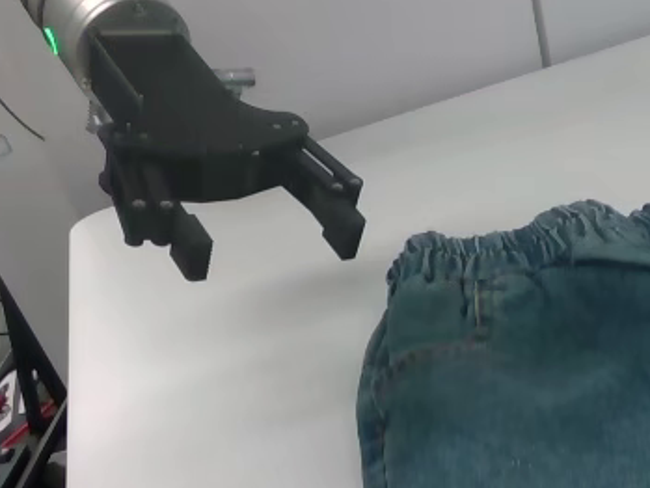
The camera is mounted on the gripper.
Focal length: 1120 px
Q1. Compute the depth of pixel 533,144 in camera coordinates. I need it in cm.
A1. Depth: 75.8 centimeters.

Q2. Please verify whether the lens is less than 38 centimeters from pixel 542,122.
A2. no

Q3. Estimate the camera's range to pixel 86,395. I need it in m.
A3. Approximately 0.643 meters.

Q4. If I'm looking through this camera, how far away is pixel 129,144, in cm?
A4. Approximately 47.8 centimeters.

